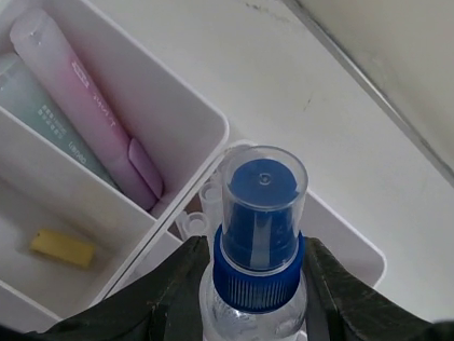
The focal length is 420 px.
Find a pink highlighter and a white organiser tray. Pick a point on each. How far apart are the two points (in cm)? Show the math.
Pink highlighter: pixel (87, 97), depth ≈ 18.8 cm
White organiser tray: pixel (197, 119), depth ≈ 18.4 cm
Offset in the image plane ≈ 5.1 cm
Depth offset = 18.8 − 18.4 = 0.4 cm
Straight-line distance = √(offset in the image plane² + depth offset²) = √(5.1² + 0.4²) = 5.1 cm
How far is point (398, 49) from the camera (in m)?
0.397
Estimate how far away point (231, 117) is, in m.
0.337
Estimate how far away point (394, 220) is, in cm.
39.2
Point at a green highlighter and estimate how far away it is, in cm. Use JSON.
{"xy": [33, 108], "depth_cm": 17.6}
